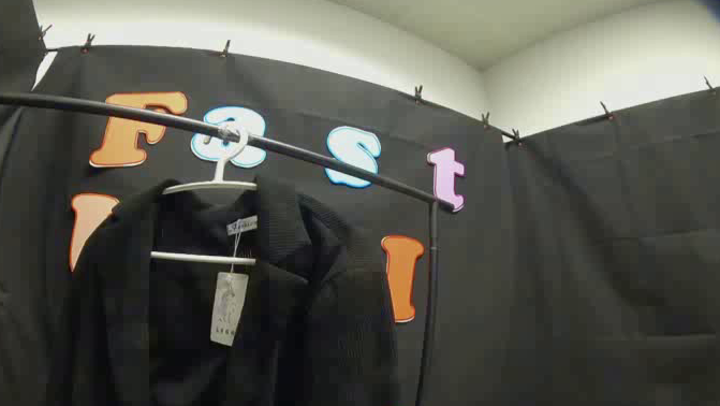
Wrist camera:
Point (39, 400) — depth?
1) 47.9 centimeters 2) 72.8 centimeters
1) 47.9 centimeters
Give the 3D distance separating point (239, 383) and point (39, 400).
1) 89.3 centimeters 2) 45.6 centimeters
1) 89.3 centimeters
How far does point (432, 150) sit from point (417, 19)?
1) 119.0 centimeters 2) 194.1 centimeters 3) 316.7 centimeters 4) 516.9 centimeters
2) 194.1 centimeters
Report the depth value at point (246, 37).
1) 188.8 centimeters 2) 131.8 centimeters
1) 188.8 centimeters
